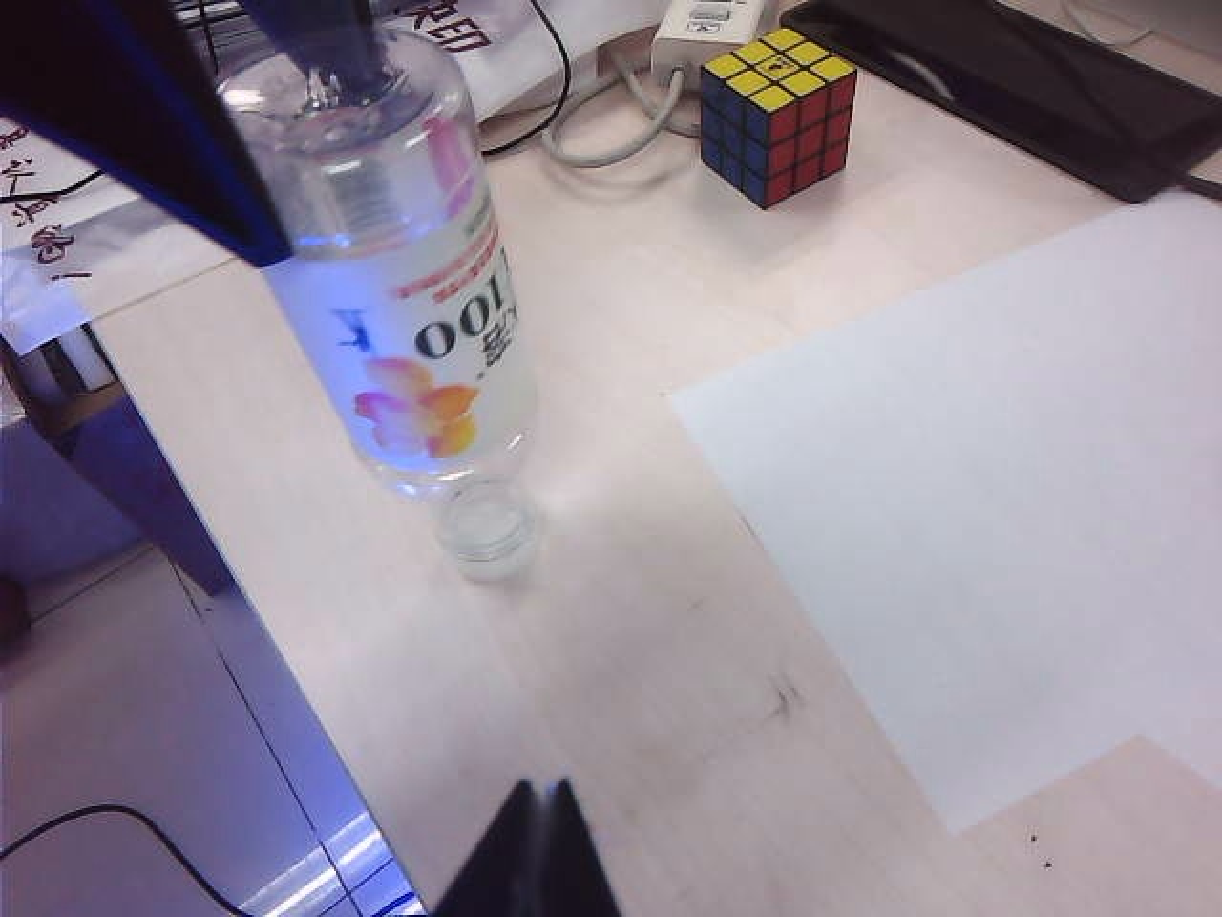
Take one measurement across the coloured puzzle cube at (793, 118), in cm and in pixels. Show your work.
Actual span ≈ 7.8 cm
Opposite edges: (701, 118), (850, 118)
Apparent span = 850 - 701 = 149 px
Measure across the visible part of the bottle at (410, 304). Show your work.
Actual span ≈ 5.7 cm
Opposite edges: (297, 333), (510, 280)
Apparent span = sqrt((510 - 297)^2 + (333 - 280)^2) = 219 px
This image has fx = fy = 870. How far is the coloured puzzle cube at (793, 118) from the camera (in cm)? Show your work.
Depth = focal length * actual span / apparent span = 870 * 7.8 / 149 = 45.5 cm
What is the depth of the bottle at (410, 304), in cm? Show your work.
Depth = focal length * actual span / apparent span = 870 * 5.7 / 219 = 22.6 cm
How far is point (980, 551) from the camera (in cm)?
33.9
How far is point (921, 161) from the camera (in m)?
0.482
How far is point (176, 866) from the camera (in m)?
1.160
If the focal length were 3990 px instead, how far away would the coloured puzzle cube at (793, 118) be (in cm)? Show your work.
Depth = focal length * actual span / apparent span = 3990 * 7.8 / 149 = 208.9 cm
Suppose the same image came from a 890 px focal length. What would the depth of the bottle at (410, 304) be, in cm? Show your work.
Depth = focal length * actual span / apparent span = 890 * 5.7 / 219 = 23.2 cm
